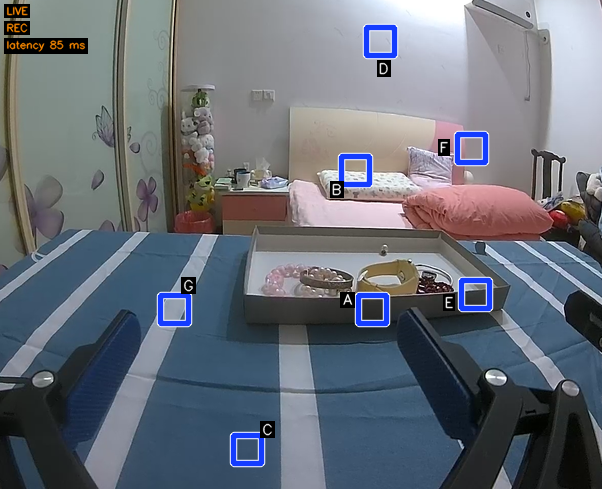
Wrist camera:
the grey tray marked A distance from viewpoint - 31.6 centimeters
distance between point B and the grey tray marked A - 211.1 centimeters
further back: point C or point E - point E
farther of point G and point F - point F
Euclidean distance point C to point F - 287.5 centimeters
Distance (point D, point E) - 239.6 centimeters
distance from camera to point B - 230.2 centimeters
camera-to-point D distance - 202.4 centimeters
